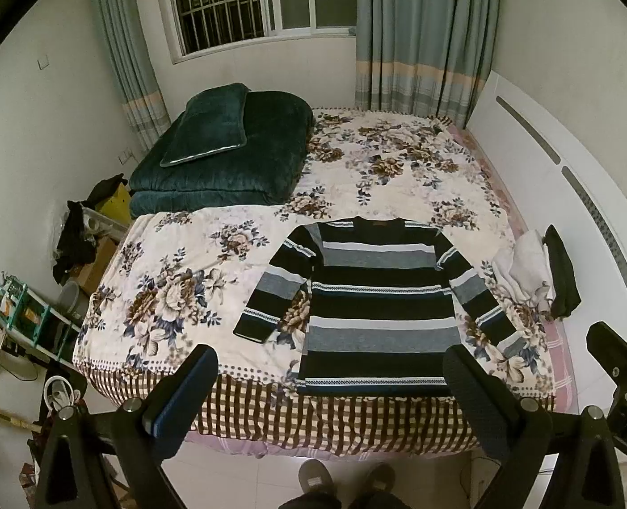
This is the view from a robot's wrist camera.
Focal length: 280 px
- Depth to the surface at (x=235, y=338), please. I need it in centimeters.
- Depth: 70.3 centimeters.
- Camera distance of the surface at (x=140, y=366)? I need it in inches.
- It's about 25.8 inches away.
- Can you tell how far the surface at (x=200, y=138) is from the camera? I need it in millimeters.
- 1007 millimeters, roughly.
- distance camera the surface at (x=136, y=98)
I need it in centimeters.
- I'd estimate 145.4 centimeters.
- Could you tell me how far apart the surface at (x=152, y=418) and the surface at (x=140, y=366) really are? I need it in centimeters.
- Somewhere around 80.9 centimeters.
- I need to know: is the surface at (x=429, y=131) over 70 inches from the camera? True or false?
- false
